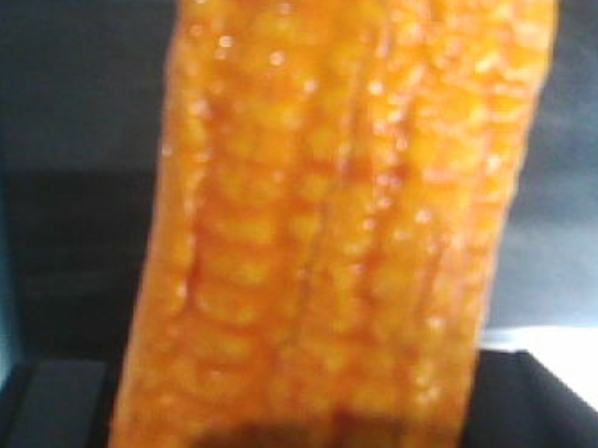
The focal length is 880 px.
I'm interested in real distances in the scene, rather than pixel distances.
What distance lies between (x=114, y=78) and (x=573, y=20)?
75 millimetres

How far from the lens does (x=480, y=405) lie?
0.10m

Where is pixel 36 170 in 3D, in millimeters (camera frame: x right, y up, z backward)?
(-45, 9, -150)

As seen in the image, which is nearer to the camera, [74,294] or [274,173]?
[274,173]

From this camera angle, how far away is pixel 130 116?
0.475 feet

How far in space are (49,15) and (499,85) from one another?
3.30 inches

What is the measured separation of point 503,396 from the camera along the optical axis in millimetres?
100

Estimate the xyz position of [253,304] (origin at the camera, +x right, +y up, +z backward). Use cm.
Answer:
(-0.4, -0.8, -8.7)

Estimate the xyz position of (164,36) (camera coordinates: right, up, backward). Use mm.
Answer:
(-22, 30, -142)

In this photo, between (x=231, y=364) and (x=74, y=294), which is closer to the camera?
(x=231, y=364)

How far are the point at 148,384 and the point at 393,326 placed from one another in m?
0.03

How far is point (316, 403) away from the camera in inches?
3.44

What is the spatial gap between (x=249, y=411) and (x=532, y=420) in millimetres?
30

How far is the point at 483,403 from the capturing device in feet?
0.32

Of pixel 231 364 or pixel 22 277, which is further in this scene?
pixel 22 277

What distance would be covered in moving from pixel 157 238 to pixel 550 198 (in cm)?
8.7

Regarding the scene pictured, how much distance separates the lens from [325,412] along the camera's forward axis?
0.287 ft

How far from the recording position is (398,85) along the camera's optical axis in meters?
0.09

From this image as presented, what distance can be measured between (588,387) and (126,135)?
0.09m

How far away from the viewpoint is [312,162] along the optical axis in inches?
3.35

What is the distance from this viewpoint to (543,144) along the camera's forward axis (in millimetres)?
153
